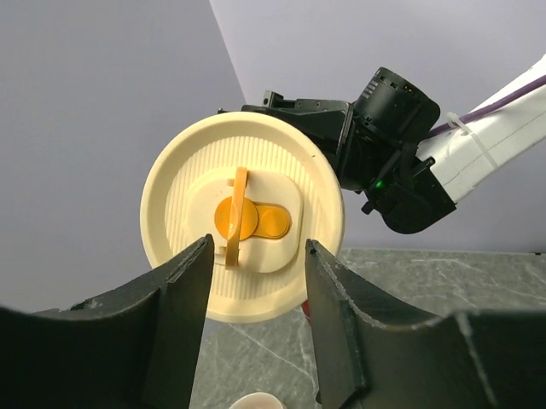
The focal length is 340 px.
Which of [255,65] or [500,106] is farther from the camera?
[255,65]

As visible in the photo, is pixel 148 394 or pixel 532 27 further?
pixel 532 27

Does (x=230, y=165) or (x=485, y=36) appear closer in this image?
(x=230, y=165)

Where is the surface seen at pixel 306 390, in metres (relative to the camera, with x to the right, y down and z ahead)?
(0.061, 0.324, 0.582)

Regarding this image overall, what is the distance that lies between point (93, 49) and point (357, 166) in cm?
59.5

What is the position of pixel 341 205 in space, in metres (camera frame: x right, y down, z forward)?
(0.036, 0.000, 0.170)

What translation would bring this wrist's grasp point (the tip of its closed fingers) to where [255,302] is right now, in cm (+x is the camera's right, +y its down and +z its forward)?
(-0.3, 3.4, 3.1)

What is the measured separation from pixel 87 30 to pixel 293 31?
0.437 m

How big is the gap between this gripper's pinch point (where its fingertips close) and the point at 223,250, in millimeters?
37

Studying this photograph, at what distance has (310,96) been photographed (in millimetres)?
840

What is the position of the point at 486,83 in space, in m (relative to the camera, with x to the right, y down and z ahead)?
(0.408, -0.235, 0.627)

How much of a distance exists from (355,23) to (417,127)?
0.506m

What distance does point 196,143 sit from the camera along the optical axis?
0.620 feet

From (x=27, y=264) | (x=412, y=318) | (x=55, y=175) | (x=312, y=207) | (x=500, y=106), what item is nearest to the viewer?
(x=412, y=318)

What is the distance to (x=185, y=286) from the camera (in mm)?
103

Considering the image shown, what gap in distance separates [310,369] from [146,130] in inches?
23.15

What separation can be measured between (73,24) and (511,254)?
987 millimetres

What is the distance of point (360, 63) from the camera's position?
737 millimetres

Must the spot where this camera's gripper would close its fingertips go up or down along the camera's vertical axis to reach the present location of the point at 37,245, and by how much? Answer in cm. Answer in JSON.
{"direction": "down", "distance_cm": 4.8}

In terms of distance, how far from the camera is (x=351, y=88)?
30.44 inches

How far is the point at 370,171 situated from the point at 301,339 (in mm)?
482

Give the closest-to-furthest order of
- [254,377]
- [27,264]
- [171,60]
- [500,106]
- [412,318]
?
1. [412,318]
2. [500,106]
3. [27,264]
4. [254,377]
5. [171,60]

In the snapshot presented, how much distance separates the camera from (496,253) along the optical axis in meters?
0.725

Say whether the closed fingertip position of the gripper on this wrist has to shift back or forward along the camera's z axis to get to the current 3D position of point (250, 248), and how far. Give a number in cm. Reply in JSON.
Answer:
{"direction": "forward", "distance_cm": 2.9}

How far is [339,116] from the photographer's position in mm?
240

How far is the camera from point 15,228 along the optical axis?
532 mm

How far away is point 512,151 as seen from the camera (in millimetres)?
299
